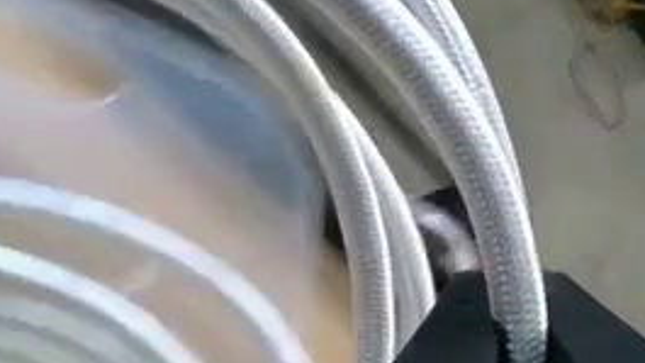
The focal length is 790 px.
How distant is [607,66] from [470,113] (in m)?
2.666

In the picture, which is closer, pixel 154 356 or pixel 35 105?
pixel 154 356

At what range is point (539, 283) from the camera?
87mm

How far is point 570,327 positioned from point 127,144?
20.0 centimetres

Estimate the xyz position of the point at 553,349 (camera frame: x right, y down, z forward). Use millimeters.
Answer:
(26, 19, 85)

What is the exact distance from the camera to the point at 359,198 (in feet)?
0.399

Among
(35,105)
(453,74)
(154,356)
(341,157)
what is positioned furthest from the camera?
(35,105)

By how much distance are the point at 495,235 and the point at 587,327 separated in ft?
0.048

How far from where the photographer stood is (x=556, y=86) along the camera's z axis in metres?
2.285

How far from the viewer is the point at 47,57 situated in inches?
10.06

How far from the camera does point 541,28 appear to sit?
2.356m

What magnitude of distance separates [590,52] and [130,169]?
2481 millimetres

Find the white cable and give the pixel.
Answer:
[505,274]

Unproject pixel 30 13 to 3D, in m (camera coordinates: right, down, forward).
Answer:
(-0.087, -0.051, 0.257)

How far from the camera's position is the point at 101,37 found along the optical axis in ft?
0.879

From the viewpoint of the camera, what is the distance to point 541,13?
238.8 cm

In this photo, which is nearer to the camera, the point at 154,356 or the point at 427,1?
the point at 427,1

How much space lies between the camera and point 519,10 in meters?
2.298
